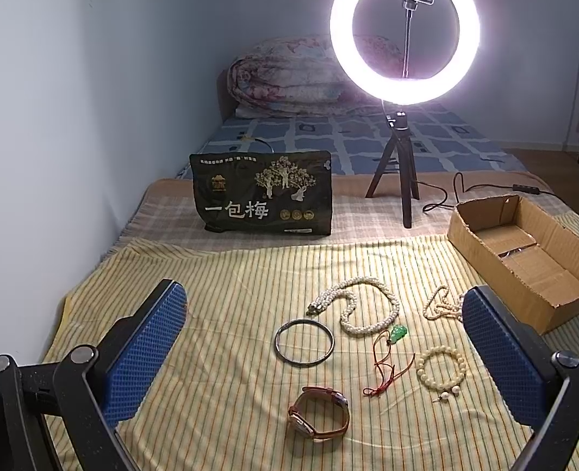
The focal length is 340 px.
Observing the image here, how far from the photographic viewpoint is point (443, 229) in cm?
55.6

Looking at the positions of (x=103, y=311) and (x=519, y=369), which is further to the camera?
(x=103, y=311)

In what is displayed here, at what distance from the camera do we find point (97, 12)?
42.1cm

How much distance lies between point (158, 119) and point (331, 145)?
512 millimetres

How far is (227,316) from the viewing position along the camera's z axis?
1.399 ft

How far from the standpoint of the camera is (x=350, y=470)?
0.25m

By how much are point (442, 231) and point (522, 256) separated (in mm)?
152

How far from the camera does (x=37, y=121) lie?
1.142 feet

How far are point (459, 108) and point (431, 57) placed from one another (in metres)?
1.51

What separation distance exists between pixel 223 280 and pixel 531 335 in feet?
1.46

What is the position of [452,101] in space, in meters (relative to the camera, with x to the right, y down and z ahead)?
(0.943, -0.762, 1.665)

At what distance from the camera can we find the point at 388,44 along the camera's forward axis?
3.612 ft

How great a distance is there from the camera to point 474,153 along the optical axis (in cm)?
89.6

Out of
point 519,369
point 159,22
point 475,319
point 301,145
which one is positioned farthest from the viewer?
point 301,145

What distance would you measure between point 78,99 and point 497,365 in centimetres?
59.2

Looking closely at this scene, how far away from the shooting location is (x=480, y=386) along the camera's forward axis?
0.30m

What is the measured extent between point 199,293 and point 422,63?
1.647 ft

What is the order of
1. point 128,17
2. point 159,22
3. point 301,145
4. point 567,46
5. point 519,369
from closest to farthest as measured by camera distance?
point 519,369 < point 128,17 < point 159,22 < point 301,145 < point 567,46

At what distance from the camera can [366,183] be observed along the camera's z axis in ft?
2.37

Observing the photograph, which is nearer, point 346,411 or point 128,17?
point 346,411

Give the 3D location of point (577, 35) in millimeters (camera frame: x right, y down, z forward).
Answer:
(1847, -1221, 1255)

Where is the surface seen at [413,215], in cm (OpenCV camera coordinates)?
(23.6, -3.4, 60.7)

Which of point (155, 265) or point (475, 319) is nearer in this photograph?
point (475, 319)
